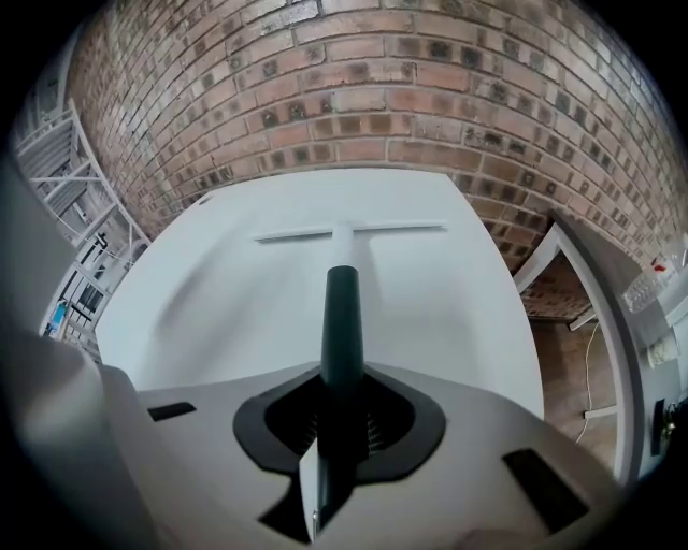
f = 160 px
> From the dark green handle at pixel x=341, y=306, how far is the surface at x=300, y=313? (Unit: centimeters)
roughly 6.2 centimeters
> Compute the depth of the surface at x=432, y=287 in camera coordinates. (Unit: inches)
roughly 6.0 inches
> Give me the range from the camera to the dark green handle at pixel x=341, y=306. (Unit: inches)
roughly 4.1 inches
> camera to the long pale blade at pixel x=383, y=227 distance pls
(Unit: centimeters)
roughly 20.8 centimeters
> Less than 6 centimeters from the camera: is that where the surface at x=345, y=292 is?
no
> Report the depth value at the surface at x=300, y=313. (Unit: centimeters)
roughly 15.0 centimeters
